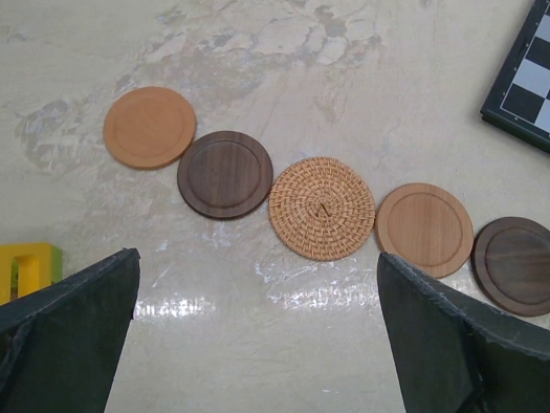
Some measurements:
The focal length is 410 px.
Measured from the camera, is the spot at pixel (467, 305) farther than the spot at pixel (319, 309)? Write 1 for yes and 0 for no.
0
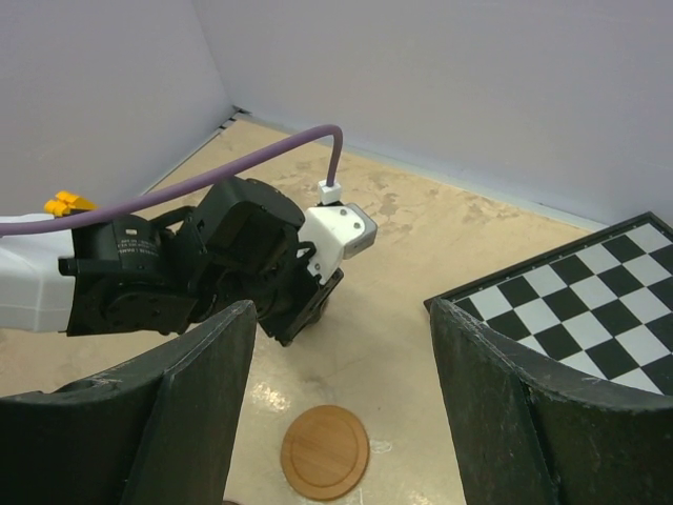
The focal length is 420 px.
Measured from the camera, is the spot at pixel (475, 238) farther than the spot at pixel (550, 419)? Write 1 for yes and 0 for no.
1
